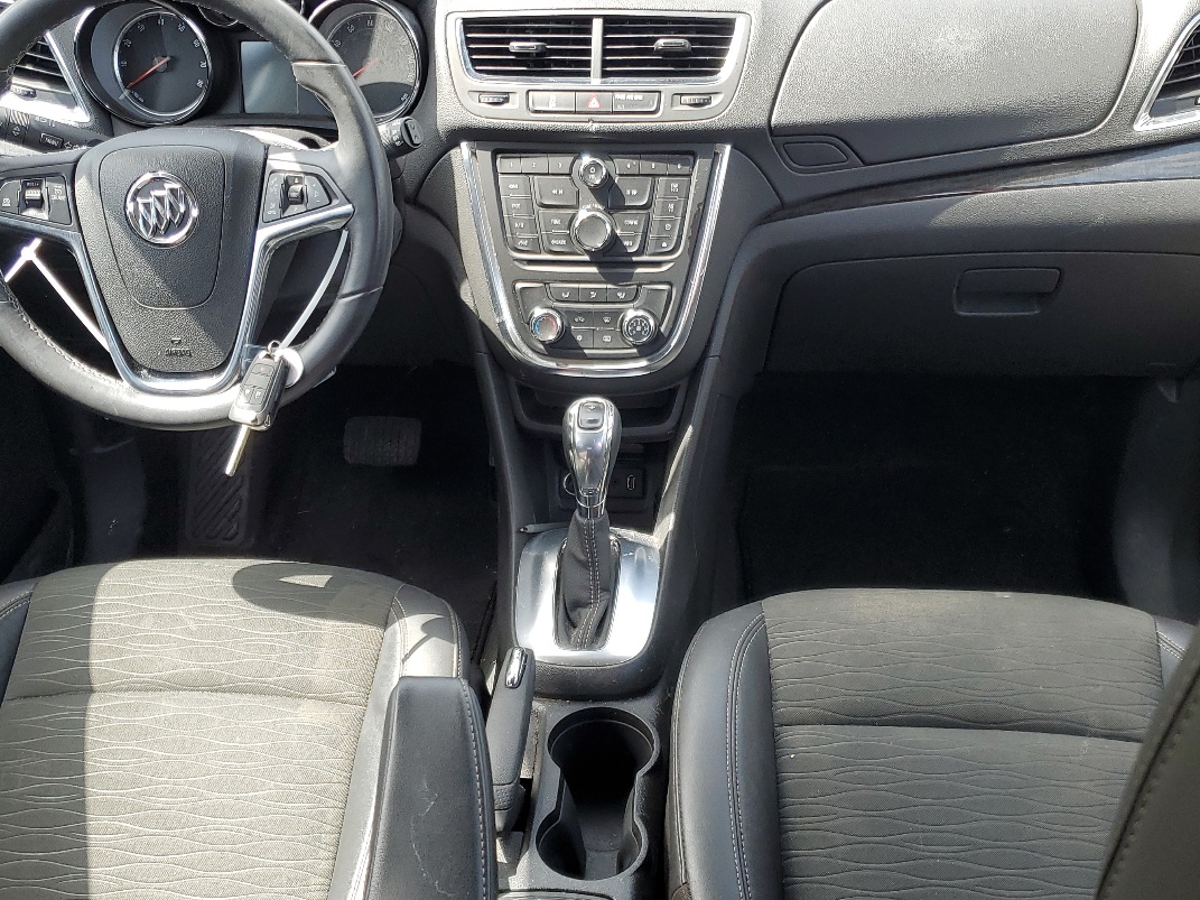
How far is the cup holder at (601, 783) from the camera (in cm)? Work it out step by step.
Edges: (606, 709), (583, 878)
Actual size ≈ 13.4 cm
Size in the image = √((606 − 583)² + (878 − 709)²) = 171 px
Focal length ≈ 1350 px
Distance from the camera = focal length × actual size ÷ size in the image = 1350 × 13.4 ÷ 171 = 105.8 cm
